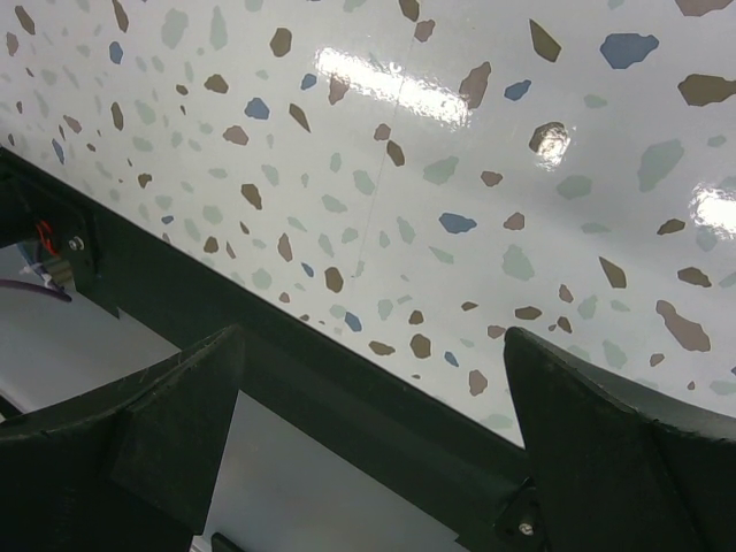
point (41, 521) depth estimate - 6 centimeters.
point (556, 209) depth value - 21 centimeters.
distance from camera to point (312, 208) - 28 centimeters.
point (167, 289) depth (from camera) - 39 centimeters.
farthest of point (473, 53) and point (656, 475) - Point (473, 53).
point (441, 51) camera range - 20 centimeters.
